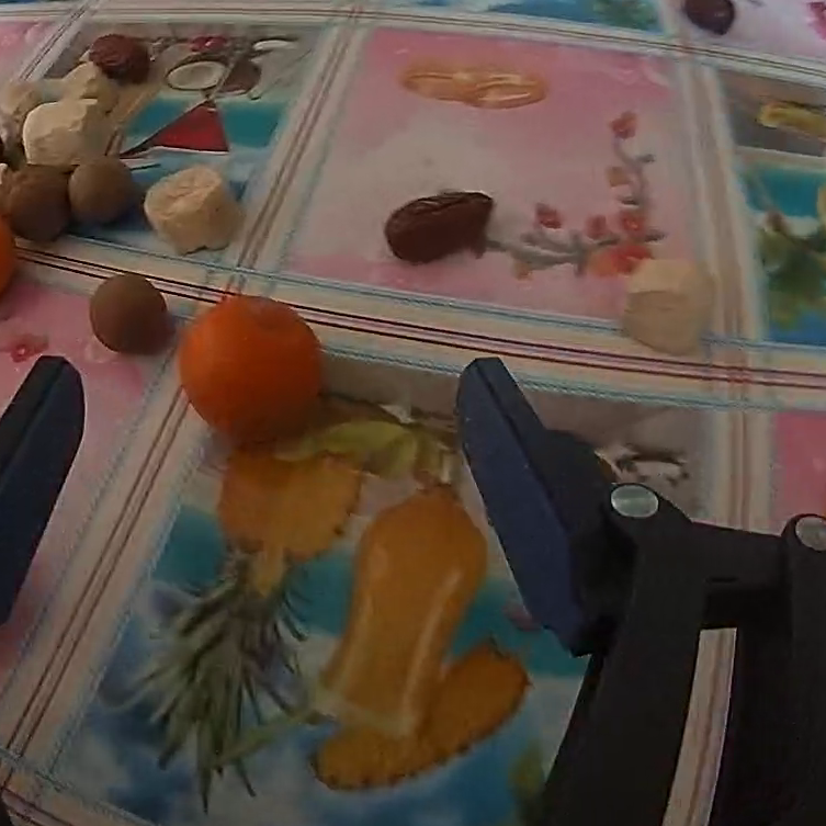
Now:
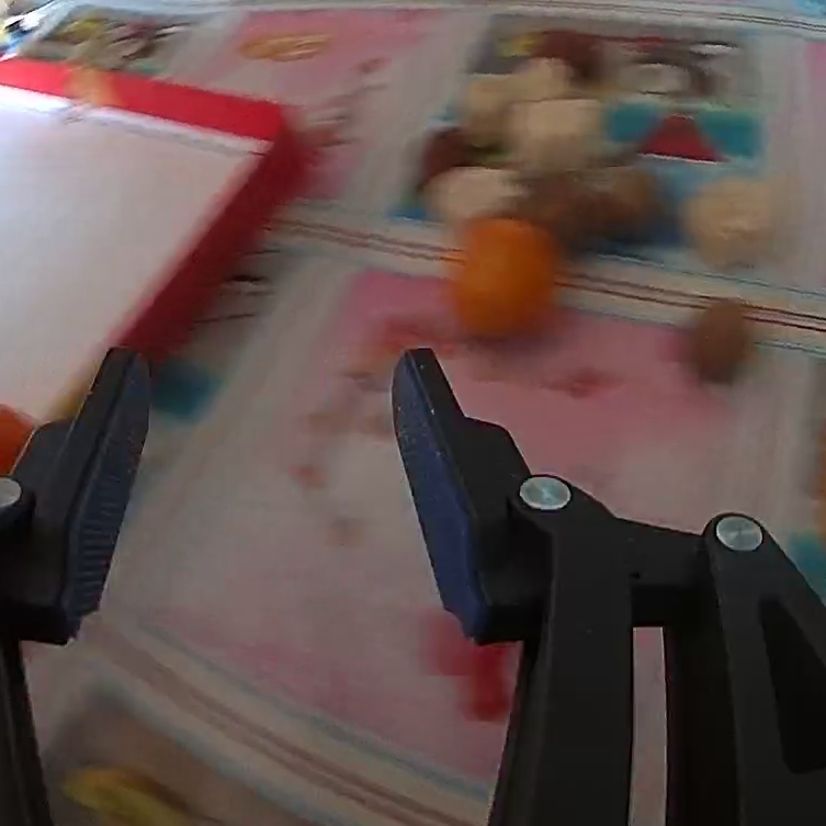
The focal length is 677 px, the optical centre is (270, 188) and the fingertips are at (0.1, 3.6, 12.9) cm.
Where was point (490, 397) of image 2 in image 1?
out of view
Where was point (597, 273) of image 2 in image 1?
[66, 253]
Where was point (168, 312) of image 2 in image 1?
out of view
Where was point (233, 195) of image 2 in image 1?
out of view
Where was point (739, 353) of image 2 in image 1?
[157, 328]
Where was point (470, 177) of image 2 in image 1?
out of view
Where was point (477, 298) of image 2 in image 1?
out of view
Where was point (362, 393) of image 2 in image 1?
out of view
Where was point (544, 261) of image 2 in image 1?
out of view
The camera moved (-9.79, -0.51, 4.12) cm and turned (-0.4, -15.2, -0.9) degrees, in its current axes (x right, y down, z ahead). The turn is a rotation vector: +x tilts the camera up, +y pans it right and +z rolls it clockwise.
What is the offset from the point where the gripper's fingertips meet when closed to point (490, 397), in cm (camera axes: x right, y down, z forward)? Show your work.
Same point in image 1: out of view, so can't triangulate
Depth ≈ 15.6 cm
Right of the camera ≈ 5.5 cm
Down from the camera ≈ 5.2 cm
From the fingertips = (right, down, depth) - fingertips = (5.5, 5.2, 15.6) - (0.1, 3.6, 12.9) = (5.4, 1.6, 2.7) cm
Between the fingers? no
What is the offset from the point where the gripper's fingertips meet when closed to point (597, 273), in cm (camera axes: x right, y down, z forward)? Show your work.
Same point in image 1: (66, 253)
Lens distortion: too large to triangulate
Depth ≈ 17.0 cm
Right of the camera ≈ 9.0 cm
Down from the camera ≈ 2.3 cm
From the fingertips = (right, down, depth) - fingertips = (9.0, 2.3, 17.0) - (0.1, 3.6, 12.9) = (8.9, -1.3, 4.1) cm
Between the fingers? no
